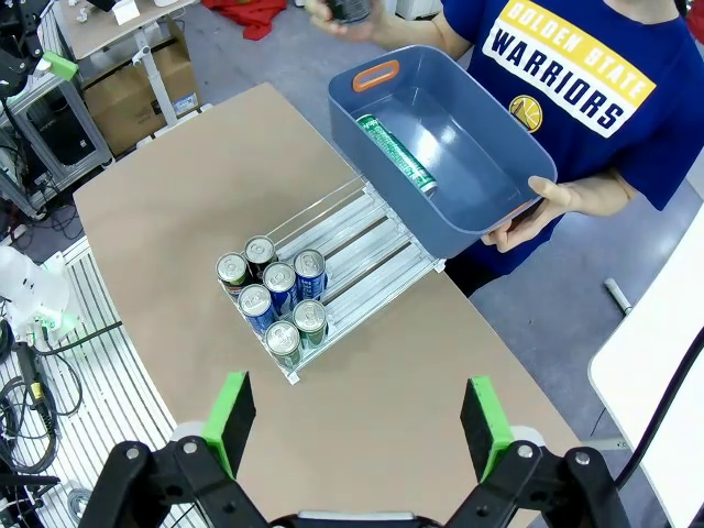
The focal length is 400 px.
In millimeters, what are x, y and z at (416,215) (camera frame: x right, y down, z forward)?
(80, -73, 477)

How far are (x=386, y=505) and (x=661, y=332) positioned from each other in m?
0.793

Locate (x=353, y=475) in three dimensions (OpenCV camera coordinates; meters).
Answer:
(0.004, 0.353, 0.634)

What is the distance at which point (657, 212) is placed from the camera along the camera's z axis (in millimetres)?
2063

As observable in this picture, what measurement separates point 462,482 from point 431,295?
36.7cm

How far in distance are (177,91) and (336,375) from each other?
5.978 feet

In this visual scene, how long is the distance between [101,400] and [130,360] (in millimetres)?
125

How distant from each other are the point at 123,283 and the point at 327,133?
60.09 inches

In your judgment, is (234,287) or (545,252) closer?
(234,287)

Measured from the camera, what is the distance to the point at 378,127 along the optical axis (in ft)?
1.770

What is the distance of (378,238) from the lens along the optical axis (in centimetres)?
80.4

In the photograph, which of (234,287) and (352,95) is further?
(234,287)

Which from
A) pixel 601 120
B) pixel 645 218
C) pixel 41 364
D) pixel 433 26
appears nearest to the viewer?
pixel 601 120

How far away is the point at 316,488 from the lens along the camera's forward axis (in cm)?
62.0

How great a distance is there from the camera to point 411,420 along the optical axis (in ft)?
2.218

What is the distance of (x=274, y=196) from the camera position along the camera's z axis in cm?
83.2

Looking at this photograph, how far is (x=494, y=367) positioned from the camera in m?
0.720

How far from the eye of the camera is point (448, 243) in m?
0.465

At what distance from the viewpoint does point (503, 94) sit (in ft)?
1.897

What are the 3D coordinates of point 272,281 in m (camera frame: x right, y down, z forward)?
(-0.122, 0.010, 0.607)

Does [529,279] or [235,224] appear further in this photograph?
[529,279]

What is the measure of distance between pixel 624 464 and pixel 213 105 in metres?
2.938

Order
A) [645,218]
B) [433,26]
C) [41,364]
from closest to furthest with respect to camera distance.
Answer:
[433,26] < [41,364] < [645,218]
